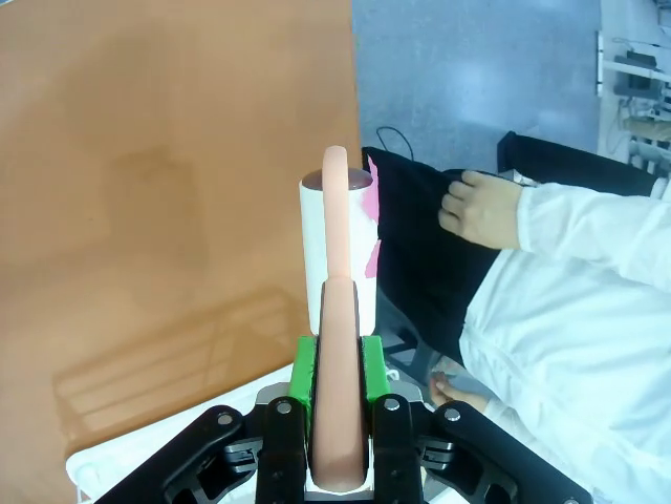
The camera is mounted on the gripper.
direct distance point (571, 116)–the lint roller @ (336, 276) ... 2559 mm
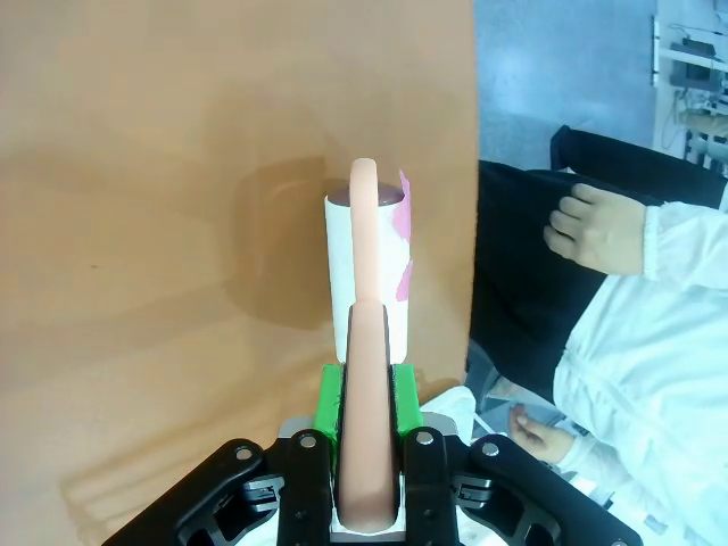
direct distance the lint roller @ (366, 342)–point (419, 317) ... 177 mm
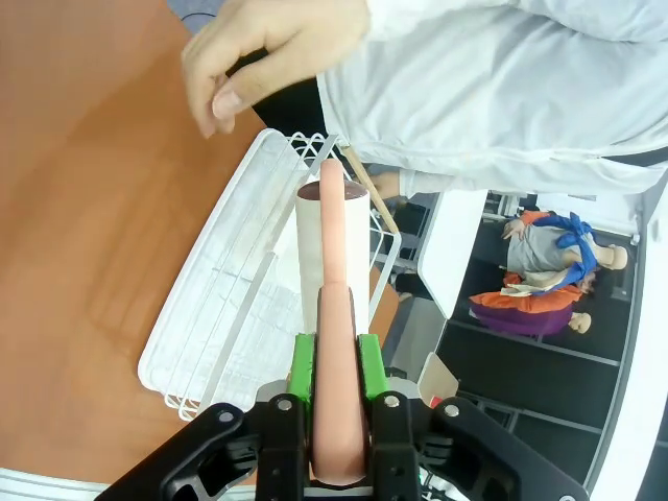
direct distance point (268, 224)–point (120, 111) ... 301 mm
